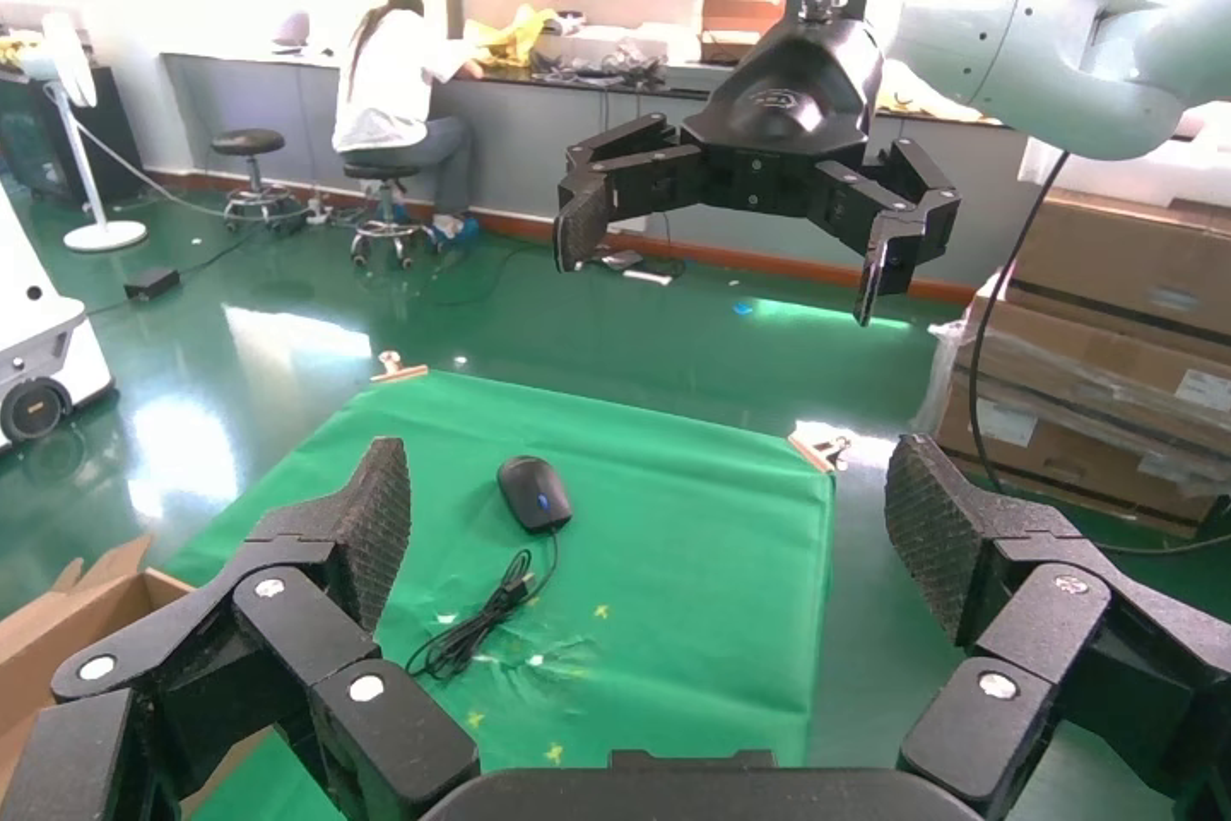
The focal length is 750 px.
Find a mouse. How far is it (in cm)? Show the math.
Pixel: (529, 479)
Endpoints: (510, 506), (560, 481)
Apparent size = sqrt((560 - 510)^2 + (506 - 481)^2) = 56 px
True size: about 5.4 cm
Depth = focal length * true size / apparent size = 750 * 5.4 / 56 = 72.3 cm
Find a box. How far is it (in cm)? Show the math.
Pixel: (1197, 281)
Endpoints: (1165, 345), (1203, 207)
Apparent size = sqrt((1203 - 1165)^2 + (345 - 207)^2) = 143 px
True size: about 28.2 cm
Depth = focal length * true size / apparent size = 750 * 28.2 / 143 = 147.9 cm
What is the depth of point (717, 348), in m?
2.56
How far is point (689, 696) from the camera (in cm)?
55.0
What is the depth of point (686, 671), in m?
0.57
